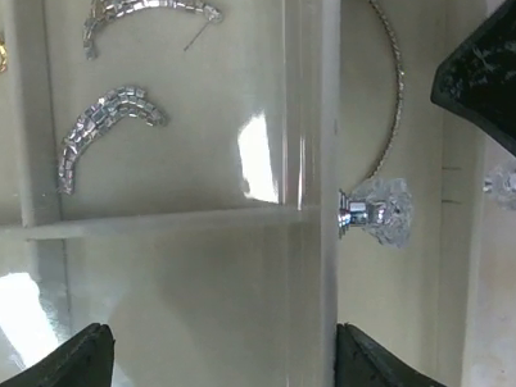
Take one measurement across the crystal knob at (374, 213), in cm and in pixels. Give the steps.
Real size ≈ 2.3 cm
Edge pixels: (373, 235), (378, 179)
Size in pixels = √((378 − 373)² + (235 − 179)²) = 56 px
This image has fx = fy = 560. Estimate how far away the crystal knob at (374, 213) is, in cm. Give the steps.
Depth = focal length × real size ÷ size in pixels = 560 × 2.3 ÷ 56 = 23.0 cm
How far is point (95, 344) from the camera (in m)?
0.130
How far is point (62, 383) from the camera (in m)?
0.103
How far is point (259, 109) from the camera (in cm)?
16.1
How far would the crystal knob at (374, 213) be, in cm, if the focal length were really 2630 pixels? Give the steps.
Depth = focal length × real size ÷ size in pixels = 2630 × 2.3 ÷ 56 = 108.0 cm
